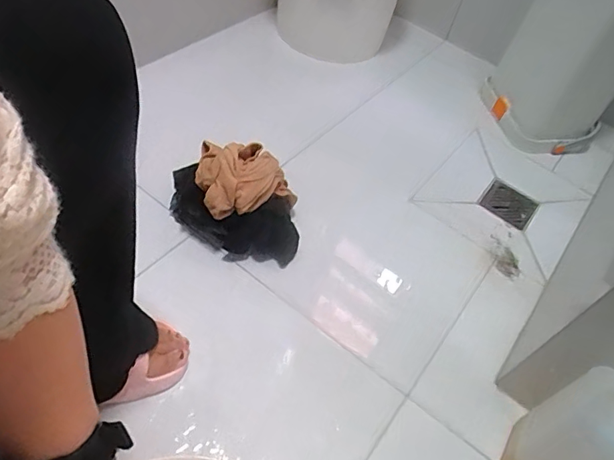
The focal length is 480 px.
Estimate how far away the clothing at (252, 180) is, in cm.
71.5
